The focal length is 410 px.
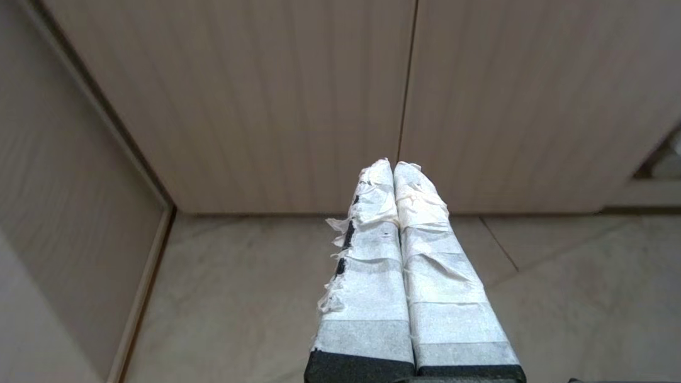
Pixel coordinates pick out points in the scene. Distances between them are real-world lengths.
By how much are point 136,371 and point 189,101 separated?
18.28 inches

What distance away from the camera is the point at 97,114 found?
646 millimetres

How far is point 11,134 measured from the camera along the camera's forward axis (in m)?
0.49

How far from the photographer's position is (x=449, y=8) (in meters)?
0.46

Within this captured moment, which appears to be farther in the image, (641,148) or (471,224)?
(471,224)

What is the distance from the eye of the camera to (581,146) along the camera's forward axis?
640 mm

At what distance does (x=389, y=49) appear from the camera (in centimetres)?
50.5

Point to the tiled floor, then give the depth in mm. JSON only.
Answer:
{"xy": [257, 296], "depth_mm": 773}

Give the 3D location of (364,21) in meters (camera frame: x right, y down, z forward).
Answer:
(0.028, -0.196, 0.475)

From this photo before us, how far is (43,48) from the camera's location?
1.776 feet

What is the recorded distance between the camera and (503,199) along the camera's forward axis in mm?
766

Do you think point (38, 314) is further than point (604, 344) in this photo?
No

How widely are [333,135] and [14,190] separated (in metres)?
0.41

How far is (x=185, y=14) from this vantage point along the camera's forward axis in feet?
1.57

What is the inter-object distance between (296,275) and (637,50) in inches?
25.41

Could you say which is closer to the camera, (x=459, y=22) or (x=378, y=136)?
(x=459, y=22)

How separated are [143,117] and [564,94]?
604 mm

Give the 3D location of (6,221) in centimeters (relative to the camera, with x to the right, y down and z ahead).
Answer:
(-38.5, 3.5, 48.5)
